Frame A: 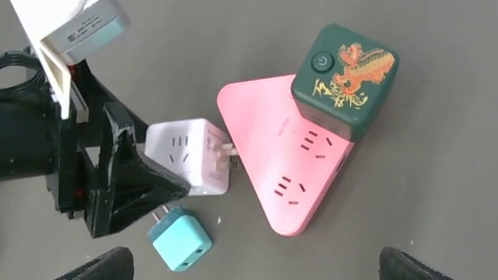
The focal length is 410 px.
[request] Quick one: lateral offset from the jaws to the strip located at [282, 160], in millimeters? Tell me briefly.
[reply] Should be 17 mm to the right.
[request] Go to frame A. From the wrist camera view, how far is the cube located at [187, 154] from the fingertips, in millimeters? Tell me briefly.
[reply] The fingertips are 209 mm from the cube located at [187, 154].
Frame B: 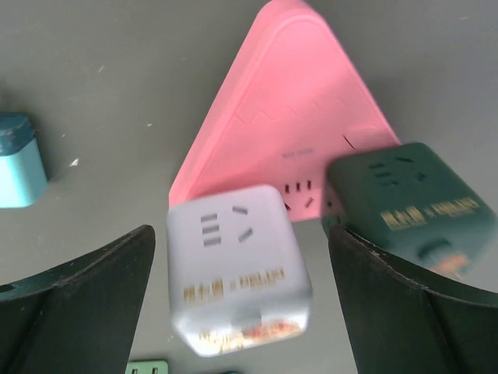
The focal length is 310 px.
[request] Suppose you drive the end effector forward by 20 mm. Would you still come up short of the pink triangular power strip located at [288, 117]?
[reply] Yes.
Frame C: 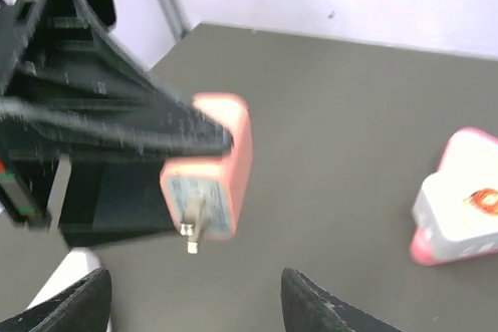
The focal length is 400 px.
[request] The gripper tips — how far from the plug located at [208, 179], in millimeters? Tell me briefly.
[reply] My estimate: 38 mm.
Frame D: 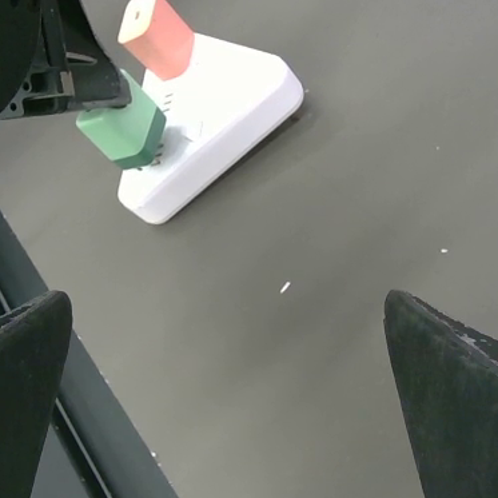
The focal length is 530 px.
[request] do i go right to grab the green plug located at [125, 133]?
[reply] No.
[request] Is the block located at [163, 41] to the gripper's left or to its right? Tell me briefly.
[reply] I'm going with left.
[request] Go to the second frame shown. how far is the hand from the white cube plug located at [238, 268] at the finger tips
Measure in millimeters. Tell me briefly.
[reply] Around 31 mm, I'd say.
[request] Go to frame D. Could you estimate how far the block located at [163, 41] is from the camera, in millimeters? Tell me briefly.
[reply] Close to 341 mm.
